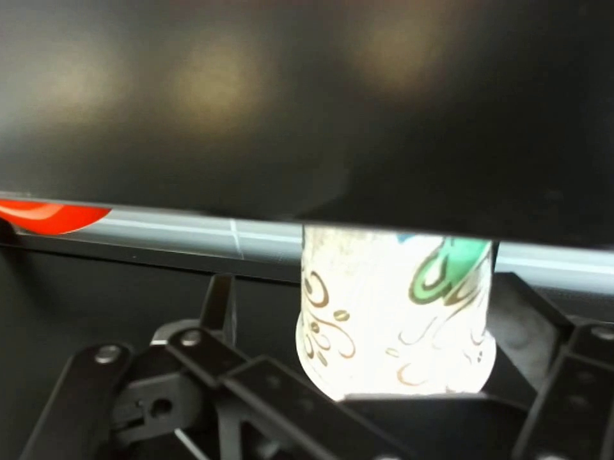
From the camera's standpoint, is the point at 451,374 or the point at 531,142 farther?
the point at 451,374

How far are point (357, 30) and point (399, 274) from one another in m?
0.100

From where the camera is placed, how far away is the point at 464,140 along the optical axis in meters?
0.074

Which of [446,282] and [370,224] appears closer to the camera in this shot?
[370,224]

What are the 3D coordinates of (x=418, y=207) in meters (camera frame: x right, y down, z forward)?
(0.019, -0.004, 0.084)

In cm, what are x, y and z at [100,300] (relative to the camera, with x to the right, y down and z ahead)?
(-23.4, 8.0, 51.6)

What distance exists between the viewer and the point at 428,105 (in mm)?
72

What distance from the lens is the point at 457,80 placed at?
0.069m

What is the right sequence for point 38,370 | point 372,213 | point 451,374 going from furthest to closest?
point 38,370, point 451,374, point 372,213

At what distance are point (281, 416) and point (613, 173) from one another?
2.53 inches

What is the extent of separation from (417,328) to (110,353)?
0.104 metres

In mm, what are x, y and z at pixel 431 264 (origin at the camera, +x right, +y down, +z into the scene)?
(40, 11, 153)

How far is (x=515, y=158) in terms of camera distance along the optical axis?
74 millimetres

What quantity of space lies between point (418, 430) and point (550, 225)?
43mm

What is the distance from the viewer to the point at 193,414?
0.115m

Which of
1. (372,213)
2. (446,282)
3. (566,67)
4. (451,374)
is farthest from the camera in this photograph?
(451,374)

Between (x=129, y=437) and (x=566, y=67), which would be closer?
(x=566, y=67)

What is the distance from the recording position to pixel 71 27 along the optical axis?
3.07 inches

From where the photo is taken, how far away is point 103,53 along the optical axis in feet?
0.261

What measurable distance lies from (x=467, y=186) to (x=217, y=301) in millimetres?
80

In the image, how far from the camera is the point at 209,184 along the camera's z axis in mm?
92

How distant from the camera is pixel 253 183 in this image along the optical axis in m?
0.089
